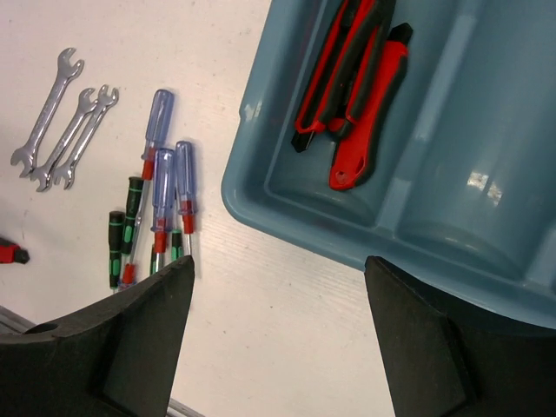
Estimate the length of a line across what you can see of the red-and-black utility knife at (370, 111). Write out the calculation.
True size ≈ 15.3 cm
Edge pixels: (345, 189), (398, 26)
Size in pixels = √((398 − 345)² + (189 − 26)²) = 171 px
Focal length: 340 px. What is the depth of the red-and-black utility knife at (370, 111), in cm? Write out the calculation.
Distance = focal length × true size / size in pixels = 340 × 15.3 / 171 = 30.4 cm
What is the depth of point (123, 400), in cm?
8.3
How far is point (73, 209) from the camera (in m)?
0.440
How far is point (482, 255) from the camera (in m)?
0.303
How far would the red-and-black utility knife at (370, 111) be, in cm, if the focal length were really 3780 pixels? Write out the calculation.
Distance = focal length × true size / size in pixels = 3780 × 15.3 / 171 = 338.2 cm
